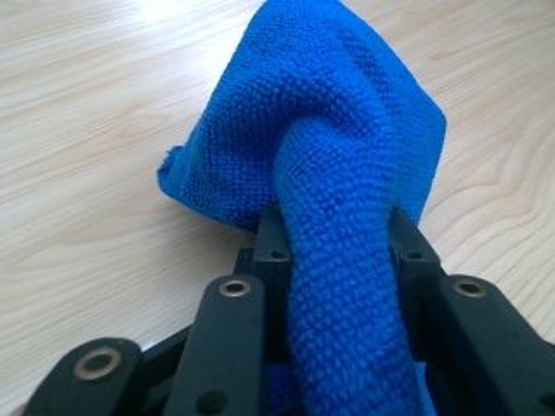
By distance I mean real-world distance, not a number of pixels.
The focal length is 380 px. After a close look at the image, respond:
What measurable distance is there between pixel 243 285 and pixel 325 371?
0.023 m

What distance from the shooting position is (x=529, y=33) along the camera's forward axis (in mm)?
340

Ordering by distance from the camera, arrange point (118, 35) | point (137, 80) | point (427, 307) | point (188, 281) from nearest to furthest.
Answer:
point (427, 307) < point (188, 281) < point (137, 80) < point (118, 35)

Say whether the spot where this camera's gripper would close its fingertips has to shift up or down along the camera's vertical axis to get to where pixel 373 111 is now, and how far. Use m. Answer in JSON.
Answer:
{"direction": "up", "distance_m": 0.031}

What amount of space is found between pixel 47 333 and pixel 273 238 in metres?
0.128

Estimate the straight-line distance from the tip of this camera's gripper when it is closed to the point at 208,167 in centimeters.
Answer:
4.0

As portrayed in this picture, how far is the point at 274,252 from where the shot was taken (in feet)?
0.276

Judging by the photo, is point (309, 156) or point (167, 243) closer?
point (309, 156)

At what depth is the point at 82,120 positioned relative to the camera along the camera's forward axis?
0.233 meters

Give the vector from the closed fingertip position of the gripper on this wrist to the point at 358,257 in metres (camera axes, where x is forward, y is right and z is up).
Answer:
(-0.034, 0.003, -0.003)

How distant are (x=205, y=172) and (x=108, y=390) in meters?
0.074

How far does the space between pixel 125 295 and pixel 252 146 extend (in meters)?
0.106

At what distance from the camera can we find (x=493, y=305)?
0.065 meters

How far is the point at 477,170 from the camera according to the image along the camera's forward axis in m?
0.234

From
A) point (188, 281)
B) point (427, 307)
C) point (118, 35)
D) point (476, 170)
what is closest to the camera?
point (427, 307)

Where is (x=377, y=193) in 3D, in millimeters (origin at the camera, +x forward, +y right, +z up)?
(87, 23, 3)

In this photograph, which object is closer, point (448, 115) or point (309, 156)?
point (309, 156)

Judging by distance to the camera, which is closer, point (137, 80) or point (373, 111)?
point (373, 111)

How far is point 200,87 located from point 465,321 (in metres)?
0.237

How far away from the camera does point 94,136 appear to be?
227 millimetres

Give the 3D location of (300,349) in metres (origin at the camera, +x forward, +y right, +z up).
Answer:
(0.076, 0.005, -0.029)

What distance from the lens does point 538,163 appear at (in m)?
0.242

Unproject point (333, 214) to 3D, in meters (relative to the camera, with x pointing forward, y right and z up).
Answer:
(0.084, 0.013, -0.001)

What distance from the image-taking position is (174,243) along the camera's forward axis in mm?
190

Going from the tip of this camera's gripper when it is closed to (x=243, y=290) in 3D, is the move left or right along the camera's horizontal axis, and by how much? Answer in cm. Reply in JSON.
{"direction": "left", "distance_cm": 2.0}

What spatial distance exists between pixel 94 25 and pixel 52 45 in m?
0.037

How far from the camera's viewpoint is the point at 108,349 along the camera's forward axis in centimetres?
6.2
